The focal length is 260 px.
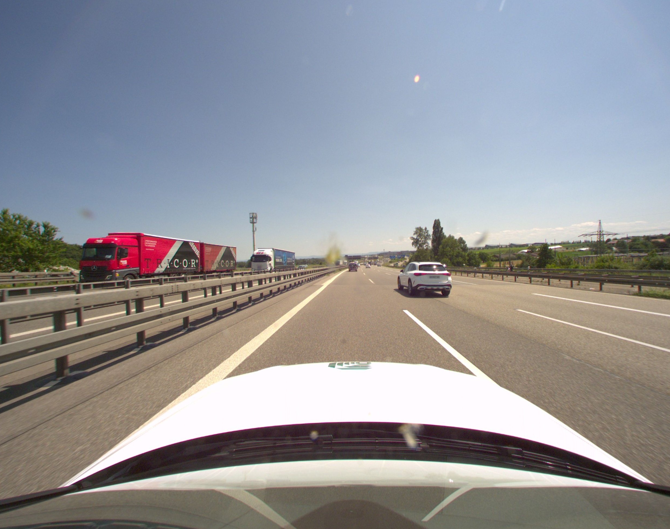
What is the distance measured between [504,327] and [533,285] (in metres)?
15.1

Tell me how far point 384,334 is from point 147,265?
22.7 meters

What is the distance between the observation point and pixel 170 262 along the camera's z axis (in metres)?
24.2

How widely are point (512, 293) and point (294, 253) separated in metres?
44.2

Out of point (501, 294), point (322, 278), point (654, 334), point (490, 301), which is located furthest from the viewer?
point (322, 278)

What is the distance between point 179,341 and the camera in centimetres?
546

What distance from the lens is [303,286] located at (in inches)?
736

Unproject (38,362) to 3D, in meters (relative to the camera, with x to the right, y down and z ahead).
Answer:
(-3.32, 1.08, 3.11)

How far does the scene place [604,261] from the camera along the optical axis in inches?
1291

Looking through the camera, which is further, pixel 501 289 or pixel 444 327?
pixel 501 289

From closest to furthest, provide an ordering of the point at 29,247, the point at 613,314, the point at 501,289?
the point at 613,314 < the point at 501,289 < the point at 29,247

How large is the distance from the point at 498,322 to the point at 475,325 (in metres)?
0.87

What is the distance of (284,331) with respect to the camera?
6058 millimetres

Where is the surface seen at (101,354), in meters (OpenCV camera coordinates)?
(-4.08, 1.56, 4.80)

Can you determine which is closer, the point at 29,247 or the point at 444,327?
the point at 444,327

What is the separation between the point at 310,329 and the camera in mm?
6236

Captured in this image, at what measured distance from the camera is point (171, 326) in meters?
6.73

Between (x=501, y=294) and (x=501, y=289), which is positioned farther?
(x=501, y=289)

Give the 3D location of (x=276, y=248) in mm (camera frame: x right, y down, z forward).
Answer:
(-9110, -2444, 41964)

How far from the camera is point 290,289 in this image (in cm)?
1652

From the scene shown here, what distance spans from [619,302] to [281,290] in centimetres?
1537

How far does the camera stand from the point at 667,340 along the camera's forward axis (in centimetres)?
484

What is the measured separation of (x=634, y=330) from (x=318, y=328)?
7.22 m
